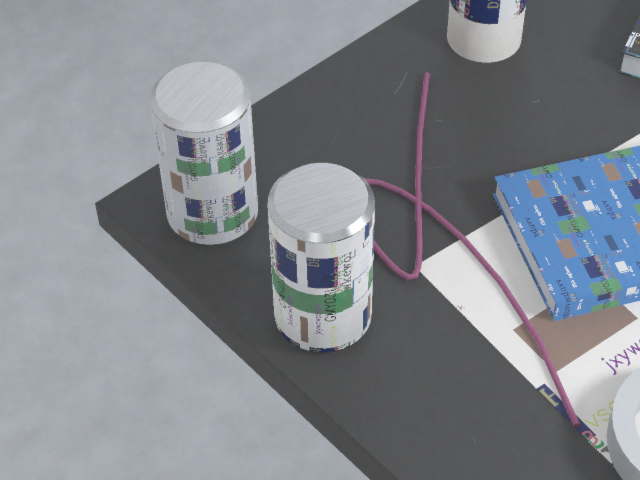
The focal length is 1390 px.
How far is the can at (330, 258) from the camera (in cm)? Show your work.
Actual span ~ 6.3 cm
Edges: (271, 258), (372, 258)
Apparent span = 372 - 271 = 101 px
Depth = focal length * actual span / apparent span = 1390 * 6.3 / 101 = 86.7 cm
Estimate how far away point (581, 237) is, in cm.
96.4
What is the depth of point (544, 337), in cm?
93.3
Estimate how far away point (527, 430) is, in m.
0.89
